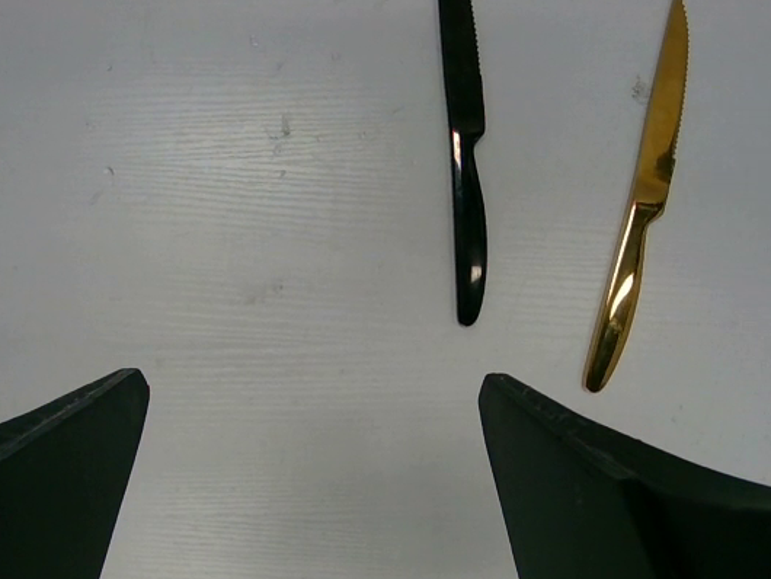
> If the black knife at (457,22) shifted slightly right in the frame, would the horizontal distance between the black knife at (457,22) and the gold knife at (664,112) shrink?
yes
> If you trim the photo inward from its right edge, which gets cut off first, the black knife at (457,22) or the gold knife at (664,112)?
the gold knife
